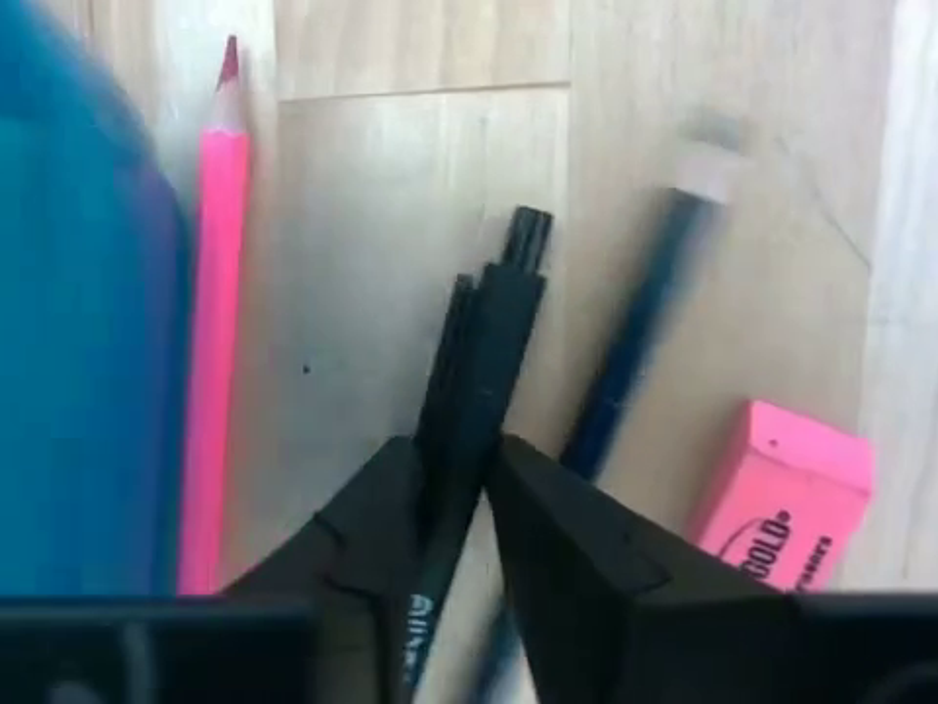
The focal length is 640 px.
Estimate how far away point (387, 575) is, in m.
0.06
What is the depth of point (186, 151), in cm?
10.0
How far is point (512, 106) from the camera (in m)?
0.09
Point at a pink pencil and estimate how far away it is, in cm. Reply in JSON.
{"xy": [223, 143], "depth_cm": 9.8}
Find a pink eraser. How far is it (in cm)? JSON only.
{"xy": [778, 515], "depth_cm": 10.0}
